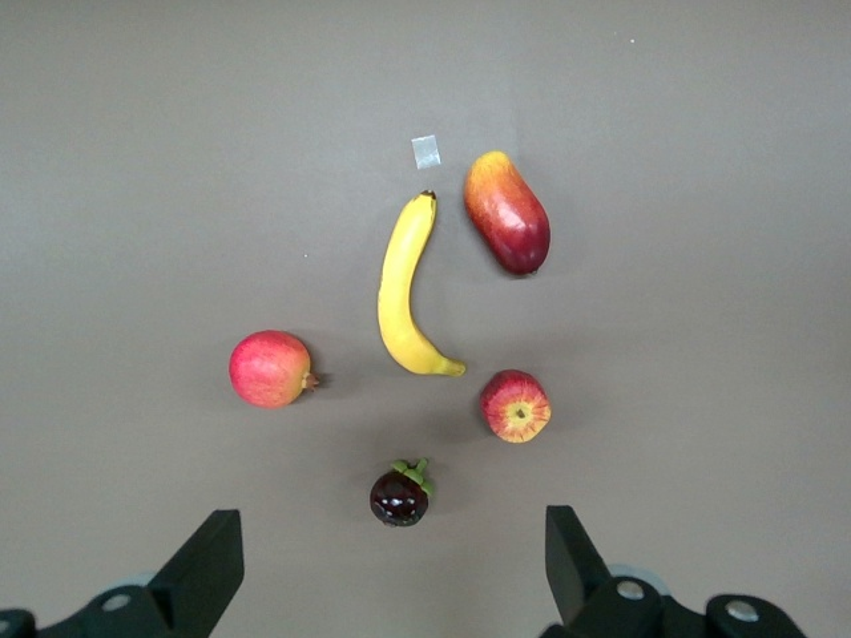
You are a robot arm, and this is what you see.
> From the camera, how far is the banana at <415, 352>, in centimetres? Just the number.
51.9
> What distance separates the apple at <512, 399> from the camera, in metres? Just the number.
0.494
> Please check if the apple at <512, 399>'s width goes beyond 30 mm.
Yes.
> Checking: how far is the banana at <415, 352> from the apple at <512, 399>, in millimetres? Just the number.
106
